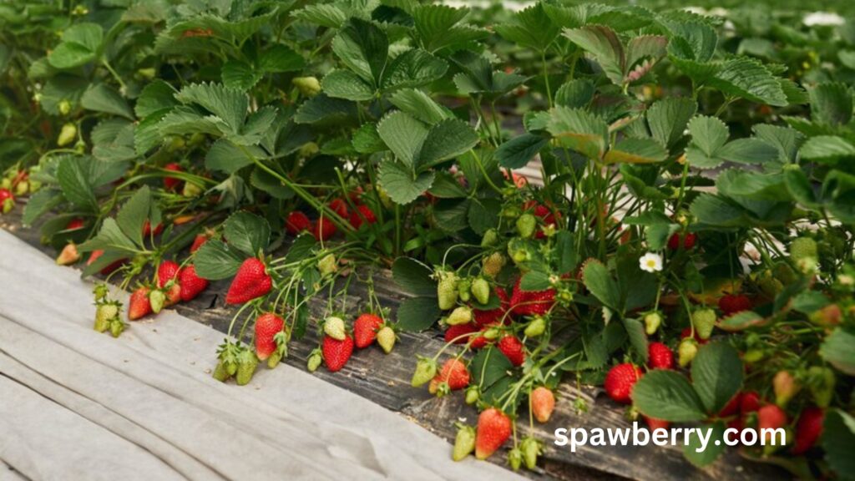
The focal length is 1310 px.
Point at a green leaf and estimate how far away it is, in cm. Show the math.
Pixel: (749, 82)
Opposite edges: (718, 70), (786, 96)
Apparent size = √((786 - 718)² + (96 - 70)²) = 73 px
True size ≈ 6.8 cm
Distance from the camera = focal length × true size / apparent size = 1310 × 6.8 / 73 = 122.0 cm
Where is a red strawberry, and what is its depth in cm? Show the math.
Pixel: (492, 432)
Opposite edges: (482, 458), (499, 411)
Apparent size = √((499 - 482)² + (458 - 411)²) = 50 px
True size ≈ 4.5 cm
Distance from the camera = focal length × true size / apparent size = 1310 × 4.5 / 50 = 117.9 cm
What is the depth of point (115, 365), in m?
1.361
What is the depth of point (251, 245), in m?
1.398
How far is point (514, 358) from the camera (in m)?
1.241
